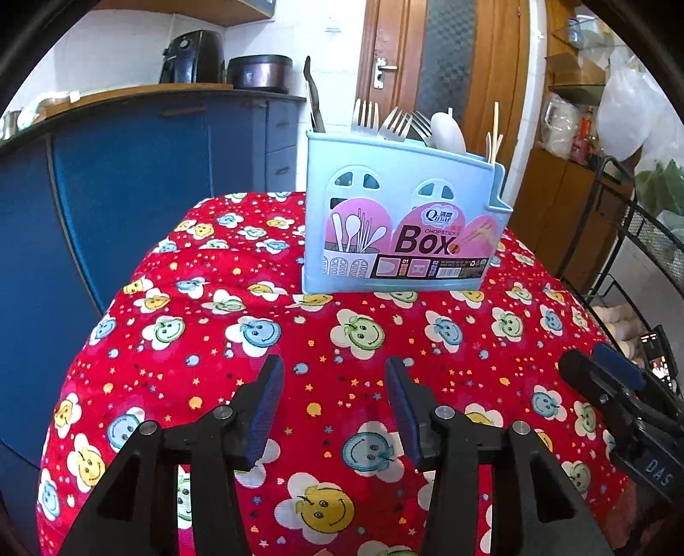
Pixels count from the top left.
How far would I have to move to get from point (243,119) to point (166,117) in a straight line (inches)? That's roughly 14.7 inches.
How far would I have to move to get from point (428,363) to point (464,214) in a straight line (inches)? That's roughly 4.8 inches.
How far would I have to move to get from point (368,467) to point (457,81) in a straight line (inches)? That's roughly 59.1 inches.
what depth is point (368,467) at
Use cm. Around 12.0 centimetres.
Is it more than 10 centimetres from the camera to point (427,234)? yes
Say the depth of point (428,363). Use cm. I'd estimate 17.7 centimetres.
